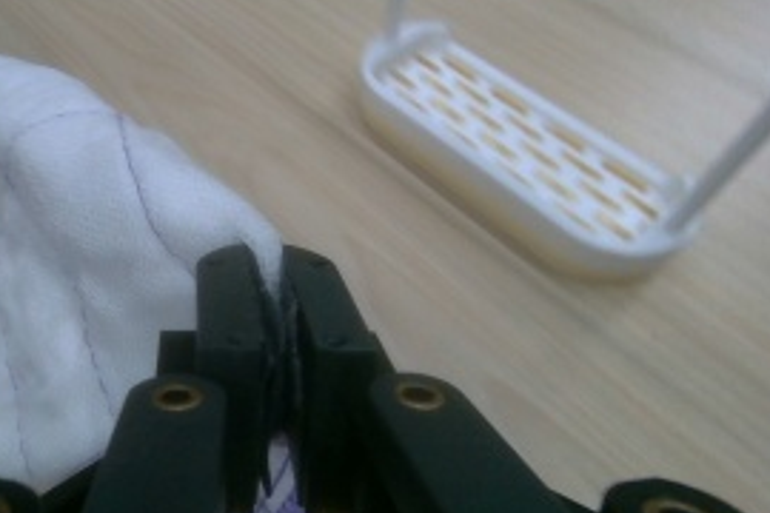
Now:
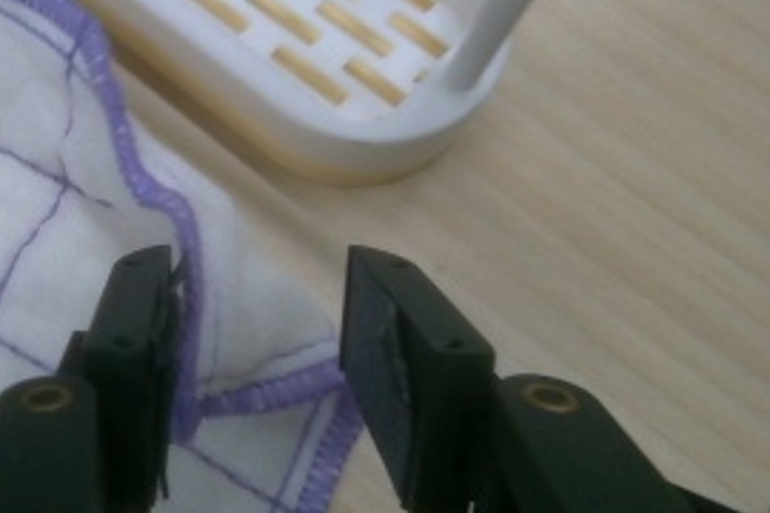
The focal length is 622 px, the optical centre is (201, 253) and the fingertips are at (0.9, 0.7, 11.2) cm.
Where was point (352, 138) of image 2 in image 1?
[606, 250]
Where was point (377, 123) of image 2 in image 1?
[619, 246]
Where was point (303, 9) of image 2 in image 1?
[566, 183]
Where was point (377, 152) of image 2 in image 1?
[619, 261]
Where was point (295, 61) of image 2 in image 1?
[562, 209]
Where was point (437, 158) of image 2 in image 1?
[652, 273]
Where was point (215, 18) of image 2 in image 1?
[517, 180]
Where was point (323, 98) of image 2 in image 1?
[583, 229]
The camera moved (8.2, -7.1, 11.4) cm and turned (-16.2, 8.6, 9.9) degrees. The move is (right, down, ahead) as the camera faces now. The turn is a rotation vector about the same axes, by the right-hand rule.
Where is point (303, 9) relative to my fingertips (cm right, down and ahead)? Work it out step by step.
Match in image 1: (566, 183)
Lens distortion: small
Corrected for the turn = (566, 183) rotated by (16.2, -8.6, -9.9) degrees = (443, -50)
Shift in x = 443 - 303 = 140 px
Pixels from centre = 443 - 201 = 242 px
Depth = (focal length × move right - pixels from centre × move ahead) / shift = (622 × 8.2 - 242 × 11.4) / 140 = (5100.4 - 2758.8) / 140 = 2341.6 / 140 = 16.7 cm
Right of the camera = (x - centre x) × depth / focal length = (303 - 201) × 16.7 / 622 = 2.7 cm
Down from the camera = (y - centre y) × depth / focal length = (9 - 253) × 16.7 / 622 = -6.6 cm
Offset = (right, down, depth) - fingertips = (2.7, -6.6, 16.7) - (0.9, 0.7, 11.2) = (1.8, -7.3, 5.5) cm
Between the fingers? no
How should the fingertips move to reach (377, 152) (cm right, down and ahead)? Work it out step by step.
Match in image 1: (619, 261)
Lens distortion: small
Corrected for the turn = (619, 261) rotated by (16.2, -8.6, -9.9) degrees = (493, 25)
Shift in y = 25 - 152 = -127 px
Pixels from centre = 25 - 253 = -228 px
Depth = (focal length × move down - pixels from centre × move ahead) / shift = (622 × (-7.1) - (-228) × 11.4) / (-127) = (-4416.2 - (-2599.2)) / (-127) = -1817 / (-127) = 14.3 cm
Right of the camera = (x - centre x) × depth / focal length = (377 - 201) × 14.3 / 622 = 4.0 cm
Down from the camera = (y - centre y) × depth / focal length = (152 - 253) × 14.3 / 622 = -2.3 cm
Offset = (right, down, depth) - fingertips = (4.0, -2.3, 14.3) - (0.9, 0.7, 11.2) = (3.1, -3.0, 3.1) cm
Between the fingers? no
